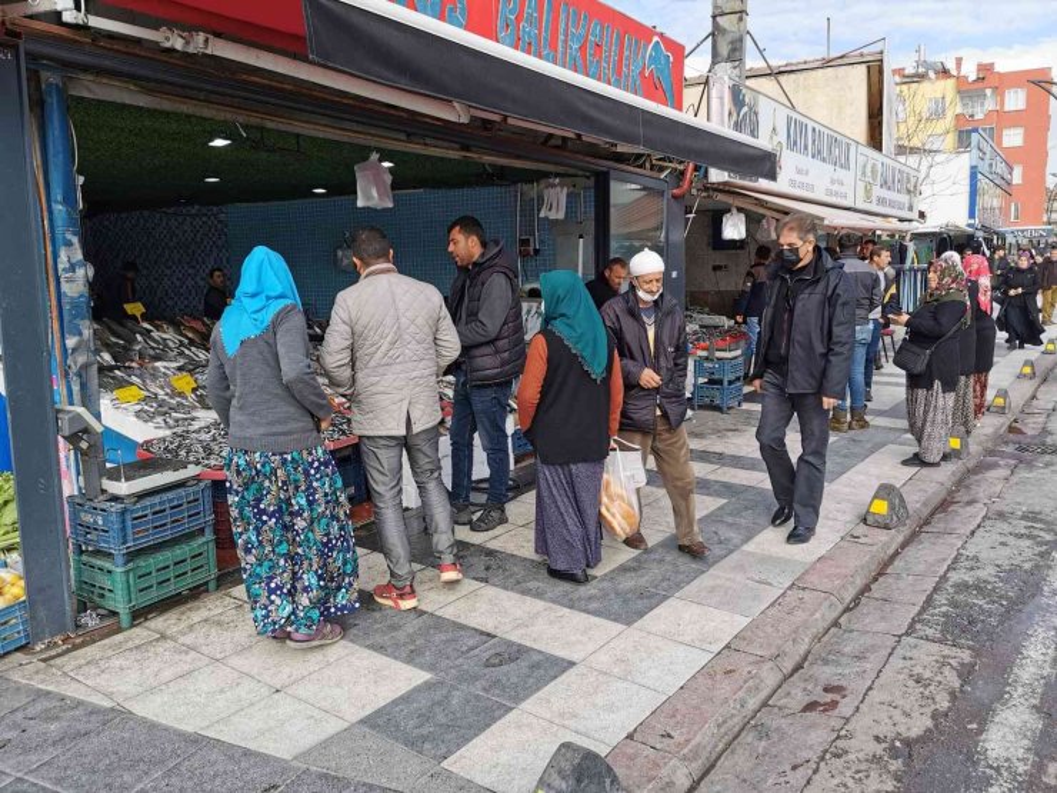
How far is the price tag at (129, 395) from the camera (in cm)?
560.5
